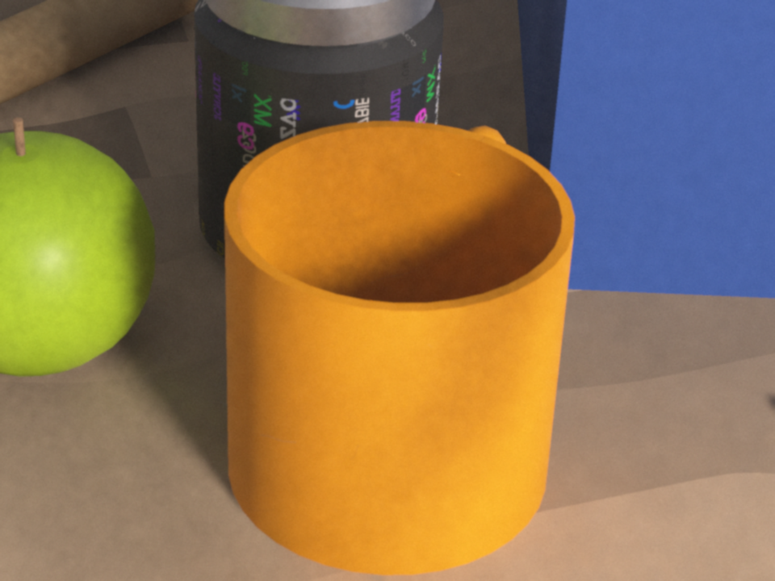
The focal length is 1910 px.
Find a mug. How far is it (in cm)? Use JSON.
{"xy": [392, 385], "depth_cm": 43.1}
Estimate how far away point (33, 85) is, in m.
0.644
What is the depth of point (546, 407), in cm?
46.6
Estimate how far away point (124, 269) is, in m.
0.500
